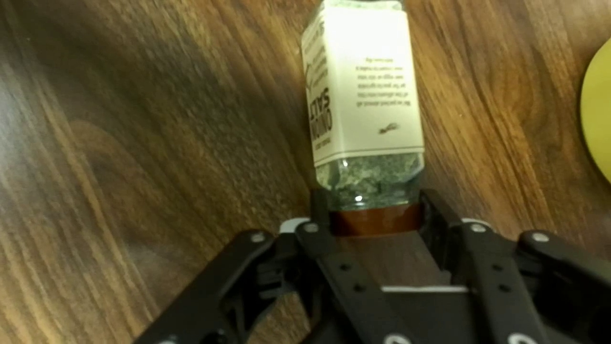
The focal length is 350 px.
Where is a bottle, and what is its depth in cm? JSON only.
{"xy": [363, 110], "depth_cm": 14.5}
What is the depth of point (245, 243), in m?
0.11
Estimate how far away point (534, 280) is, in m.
0.12
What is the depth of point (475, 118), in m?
0.22
